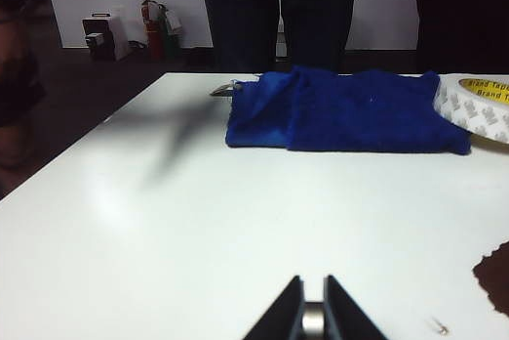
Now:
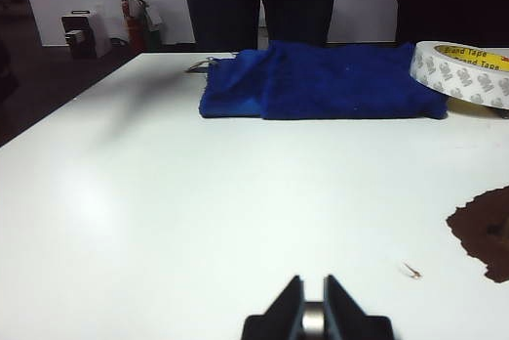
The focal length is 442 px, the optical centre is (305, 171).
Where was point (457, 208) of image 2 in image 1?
[483, 257]
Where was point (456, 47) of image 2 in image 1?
[480, 80]
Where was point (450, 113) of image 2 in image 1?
[473, 149]
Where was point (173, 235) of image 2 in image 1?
[204, 277]
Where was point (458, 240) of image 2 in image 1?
[485, 293]
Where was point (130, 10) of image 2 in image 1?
[149, 14]
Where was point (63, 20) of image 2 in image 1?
[84, 22]
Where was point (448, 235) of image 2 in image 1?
[475, 287]
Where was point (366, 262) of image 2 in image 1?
[393, 314]
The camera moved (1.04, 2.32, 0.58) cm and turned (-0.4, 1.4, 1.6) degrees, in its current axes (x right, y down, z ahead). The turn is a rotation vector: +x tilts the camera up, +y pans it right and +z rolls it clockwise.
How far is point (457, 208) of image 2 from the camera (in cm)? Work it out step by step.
Same point in image 1: (483, 257)
Lens distortion: small
With the camera's turn undone = (483, 257) rotated by (0.4, -1.4, -1.6) degrees = (473, 248)
Disparity in y = 248 - 208 = 40 px
Pixels from centre = 248 - 171 = 77 px
Depth = (focal length * move down - pixels from centre * move ahead) / disparity = (442 * 2.32 - 77 * 0.58) / 40 = (1025.44 - 44.66) / 40 = 980.78 / 40 = 24.5 cm
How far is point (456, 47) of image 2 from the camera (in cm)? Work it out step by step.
Same point in image 1: (480, 80)
Lens distortion: small
With the camera's turn undone = (480, 80) rotated by (0.4, -1.4, -1.6) degrees = (465, 73)
Disparity in y = 73 - 47 = 26 px
Pixels from centre = 73 - 171 = -98 px
Depth = (focal length * move down - pixels from centre * move ahead) / disparity = (442 * 2.32 - (-98) * 0.58) / 26 = (1025.44 - (-56.84)) / 26 = 1082.28 / 26 = 41.6 cm
